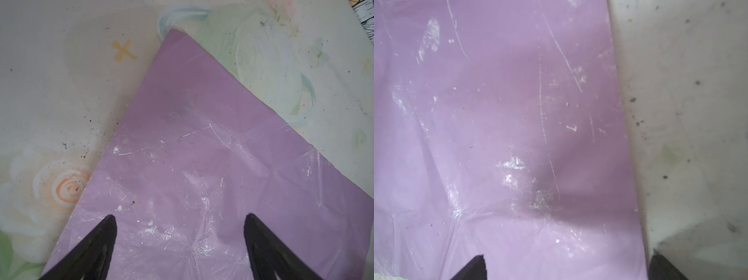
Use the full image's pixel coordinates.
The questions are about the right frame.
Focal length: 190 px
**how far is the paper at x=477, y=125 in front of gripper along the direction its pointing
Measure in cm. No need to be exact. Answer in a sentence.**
For the fingertips to be even with the paper at x=477, y=125, the arm must advance 5 centimetres.

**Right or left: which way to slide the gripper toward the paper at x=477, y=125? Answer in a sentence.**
Horizontally, the paper at x=477, y=125 is offset from the gripper to the left.

